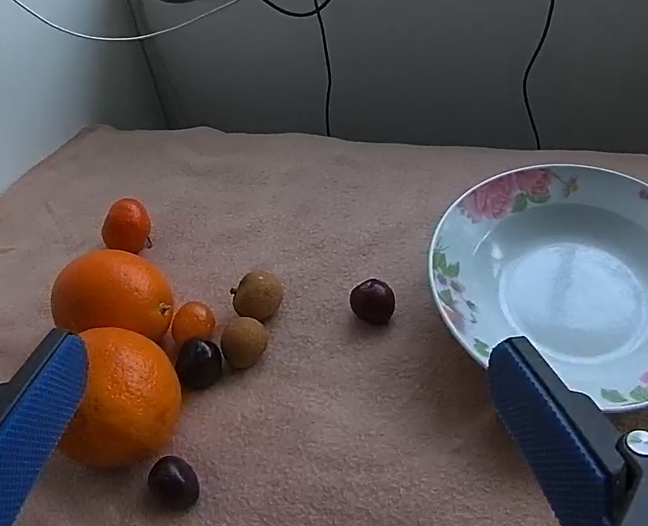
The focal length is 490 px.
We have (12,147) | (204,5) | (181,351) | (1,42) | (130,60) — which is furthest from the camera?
(130,60)

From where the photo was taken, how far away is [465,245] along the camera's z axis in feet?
0.887

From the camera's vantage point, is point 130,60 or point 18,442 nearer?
point 18,442

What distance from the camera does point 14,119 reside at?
16.62 inches

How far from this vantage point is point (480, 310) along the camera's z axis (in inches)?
9.49

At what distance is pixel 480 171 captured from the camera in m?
0.357

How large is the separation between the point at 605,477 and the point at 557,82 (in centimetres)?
48.1

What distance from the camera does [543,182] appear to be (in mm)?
293

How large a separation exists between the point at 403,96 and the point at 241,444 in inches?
16.38

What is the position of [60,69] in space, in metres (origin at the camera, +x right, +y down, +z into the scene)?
(-0.304, -0.217, 0.466)

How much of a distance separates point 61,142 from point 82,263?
32.0 cm

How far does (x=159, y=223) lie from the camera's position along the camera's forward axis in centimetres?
36.5

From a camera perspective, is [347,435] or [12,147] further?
[12,147]

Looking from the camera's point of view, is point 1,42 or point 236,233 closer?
point 236,233

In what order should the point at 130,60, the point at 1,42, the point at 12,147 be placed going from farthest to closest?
1. the point at 130,60
2. the point at 12,147
3. the point at 1,42

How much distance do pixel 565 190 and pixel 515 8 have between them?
0.237 meters

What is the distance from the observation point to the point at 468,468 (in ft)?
0.641

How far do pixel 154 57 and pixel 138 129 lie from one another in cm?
10.3

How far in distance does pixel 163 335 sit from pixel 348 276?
0.382 ft

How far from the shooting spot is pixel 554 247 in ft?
0.913

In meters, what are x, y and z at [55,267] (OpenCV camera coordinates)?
(-0.210, 0.009, 0.340)

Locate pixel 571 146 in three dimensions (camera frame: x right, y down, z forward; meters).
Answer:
(0.280, -0.121, 0.482)

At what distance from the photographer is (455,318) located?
22.5 centimetres
